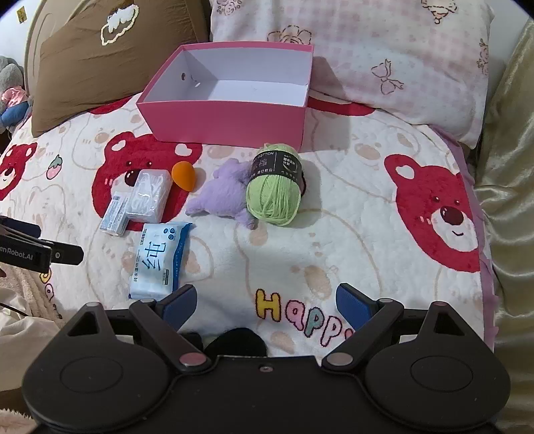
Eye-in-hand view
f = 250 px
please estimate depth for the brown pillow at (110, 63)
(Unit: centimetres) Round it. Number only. 42
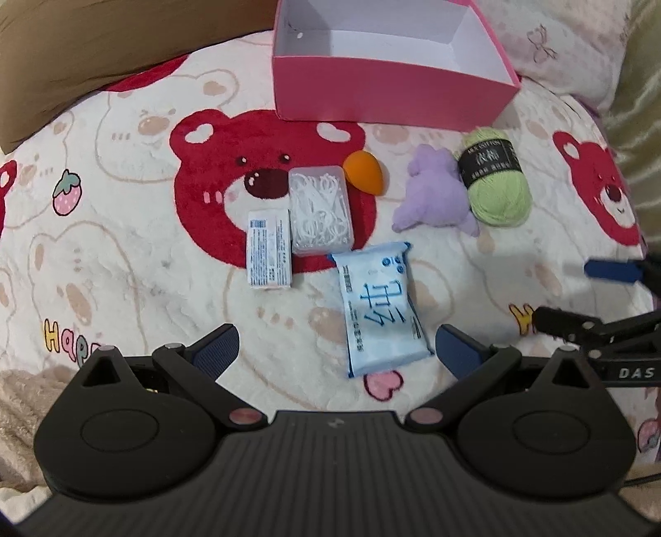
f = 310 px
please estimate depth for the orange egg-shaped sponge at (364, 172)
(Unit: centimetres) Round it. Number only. 31
